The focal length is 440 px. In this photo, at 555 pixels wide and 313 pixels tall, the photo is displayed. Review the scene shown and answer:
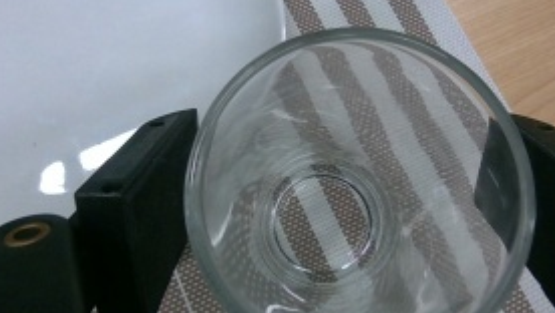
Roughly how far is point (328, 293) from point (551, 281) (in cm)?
9.8

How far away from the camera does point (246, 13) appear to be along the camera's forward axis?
19.2 centimetres

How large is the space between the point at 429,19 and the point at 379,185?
0.294 feet

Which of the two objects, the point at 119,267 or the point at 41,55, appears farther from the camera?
the point at 41,55

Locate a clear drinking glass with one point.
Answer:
[360, 195]

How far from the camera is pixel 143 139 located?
0.292 feet

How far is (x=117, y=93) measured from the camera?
197 millimetres

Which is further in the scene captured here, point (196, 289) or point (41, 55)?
point (41, 55)

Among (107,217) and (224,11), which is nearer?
(107,217)

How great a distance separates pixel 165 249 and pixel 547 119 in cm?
18.2

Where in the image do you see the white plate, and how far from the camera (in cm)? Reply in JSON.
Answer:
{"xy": [29, 57], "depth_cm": 20.3}

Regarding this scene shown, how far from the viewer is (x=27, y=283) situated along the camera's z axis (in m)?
0.062

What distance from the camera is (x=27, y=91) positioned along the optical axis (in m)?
0.199

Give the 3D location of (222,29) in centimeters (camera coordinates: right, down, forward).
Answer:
(-2.5, -5.8, 19.6)

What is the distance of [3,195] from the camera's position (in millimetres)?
184

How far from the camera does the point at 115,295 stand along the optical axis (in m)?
0.078

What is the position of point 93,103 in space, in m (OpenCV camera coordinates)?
(-0.081, -0.024, 0.196)

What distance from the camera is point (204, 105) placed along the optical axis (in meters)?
0.192

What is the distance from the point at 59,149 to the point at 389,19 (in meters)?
0.159
